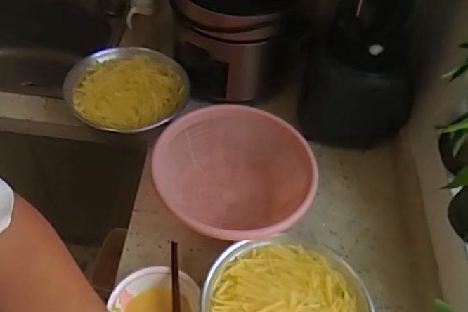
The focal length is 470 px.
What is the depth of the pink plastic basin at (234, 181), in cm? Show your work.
Opposite edges: (150, 172), (318, 172)
Physical size ≈ 30.9 cm
Size in the image = 318 - 150 = 168 px
Distance = focal length · physical size / size in the image = 470 · 30.9 / 168 = 86.4 cm
